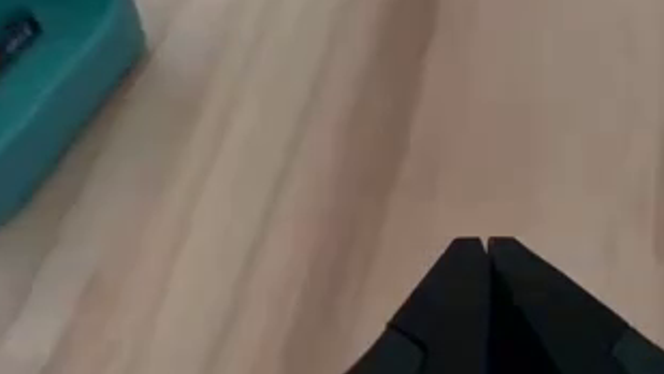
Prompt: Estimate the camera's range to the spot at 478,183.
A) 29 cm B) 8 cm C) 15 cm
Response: A) 29 cm

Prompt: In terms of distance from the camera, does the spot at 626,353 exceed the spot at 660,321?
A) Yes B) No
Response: B) No

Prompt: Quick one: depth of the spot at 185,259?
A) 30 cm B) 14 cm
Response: A) 30 cm

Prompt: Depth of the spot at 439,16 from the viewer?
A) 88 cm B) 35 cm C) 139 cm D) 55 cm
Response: B) 35 cm

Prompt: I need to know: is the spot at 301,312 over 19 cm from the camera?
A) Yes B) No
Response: A) Yes

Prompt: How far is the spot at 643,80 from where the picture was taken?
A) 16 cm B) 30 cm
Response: B) 30 cm

